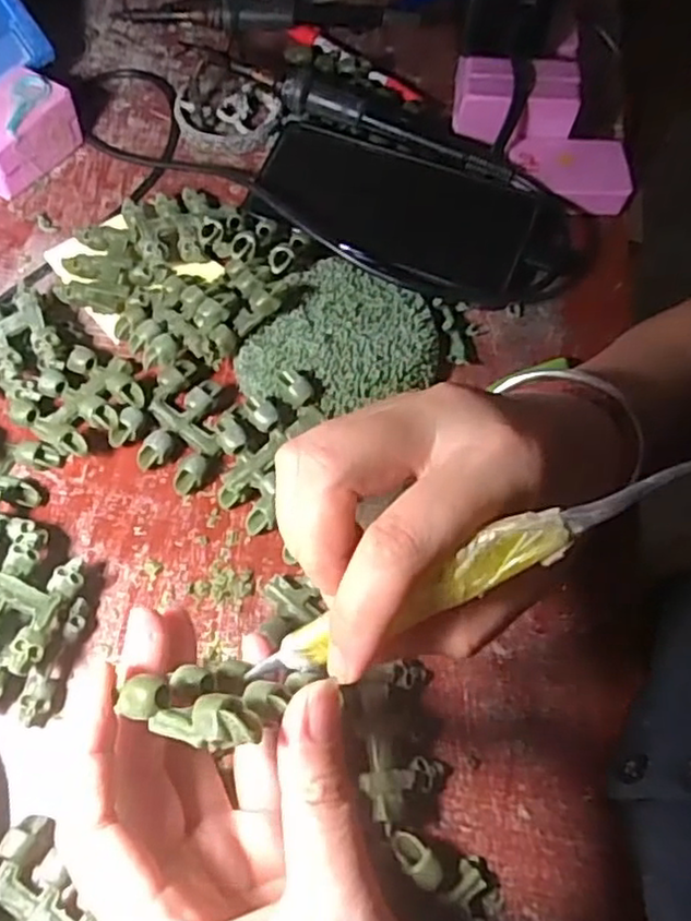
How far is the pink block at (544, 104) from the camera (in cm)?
44.2
